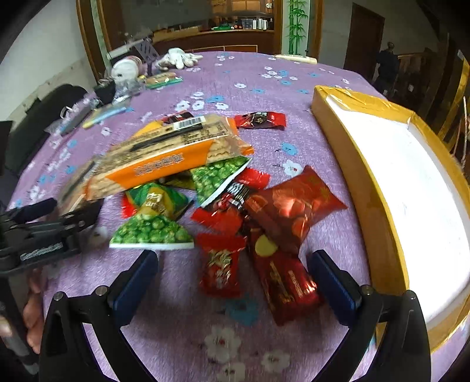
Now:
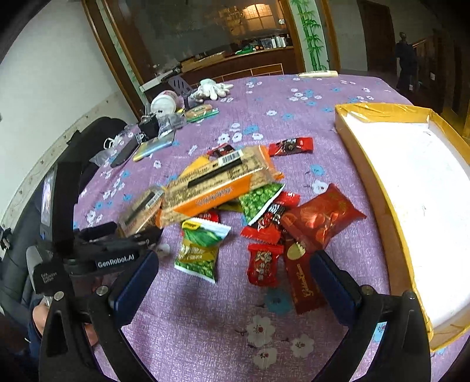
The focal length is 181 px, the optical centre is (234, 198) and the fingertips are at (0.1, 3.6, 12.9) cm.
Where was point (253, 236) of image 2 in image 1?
[206, 222]
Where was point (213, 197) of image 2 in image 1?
[158, 165]
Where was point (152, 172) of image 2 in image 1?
[98, 141]
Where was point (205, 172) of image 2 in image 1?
[154, 136]
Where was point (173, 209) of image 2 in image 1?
[106, 176]
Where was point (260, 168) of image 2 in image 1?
[226, 135]
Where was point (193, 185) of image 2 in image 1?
[136, 149]
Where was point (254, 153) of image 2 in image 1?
[219, 120]
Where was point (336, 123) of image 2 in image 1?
[312, 104]
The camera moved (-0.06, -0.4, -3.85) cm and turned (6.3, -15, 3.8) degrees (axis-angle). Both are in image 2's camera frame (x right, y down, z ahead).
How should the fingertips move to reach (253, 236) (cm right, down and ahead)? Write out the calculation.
Match in image 1: (206, 222)
Lens distortion: small
Without the rotation = (206, 222) rotated by (-6.3, 15, -3.8) degrees = (256, 243)
Disparity in y = 243 - 236 = 7 px, too small to triangulate
Depth: about 15.7 cm
Right of the camera = (x - centre x) * depth / focal length = (253 - 234) * 15.7 / 181 = 1.6 cm
Down from the camera = (y - centre y) * depth / focal length = (236 - 198) * 15.7 / 181 = 3.3 cm
Offset = (right, down, depth) - fingertips = (1.6, 3.3, 15.7) - (0.1, 3.6, 12.9) = (1.5, -0.3, 2.8) cm
Would the fingertips close on that exact spot? no
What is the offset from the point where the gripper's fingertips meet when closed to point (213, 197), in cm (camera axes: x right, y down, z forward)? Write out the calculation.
Match in image 1: (158, 165)
Lens distortion: small
Without the rotation = (158, 165) rotated by (-6.3, 15, -3.8) degrees = (209, 190)
Disparity in y = 190 - 197 = -7 px, too small to triangulate
Depth: about 16.2 cm
Right of the camera = (x - centre x) * depth / focal length = (213 - 234) * 16.2 / 181 = -1.9 cm
Down from the camera = (y - centre y) * depth / focal length = (197 - 198) * 16.2 / 181 = -0.1 cm
Offset = (right, down, depth) - fingertips = (-1.9, -0.1, 16.2) - (0.1, 3.6, 12.9) = (-2.0, -3.7, 3.3) cm
Would the fingertips close on that exact spot? no
